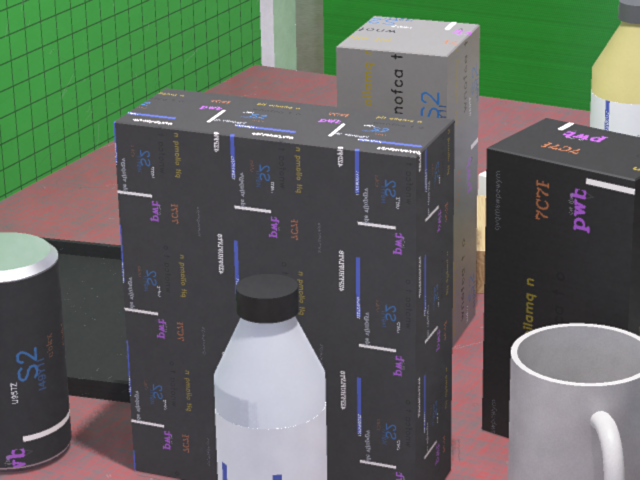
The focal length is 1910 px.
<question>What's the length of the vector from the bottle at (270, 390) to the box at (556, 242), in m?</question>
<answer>0.21</answer>
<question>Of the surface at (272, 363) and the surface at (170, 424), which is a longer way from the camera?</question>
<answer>surface at (170, 424)</answer>
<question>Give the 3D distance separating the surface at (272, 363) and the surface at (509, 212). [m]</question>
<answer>0.20</answer>
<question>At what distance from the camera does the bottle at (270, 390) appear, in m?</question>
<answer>0.91</answer>
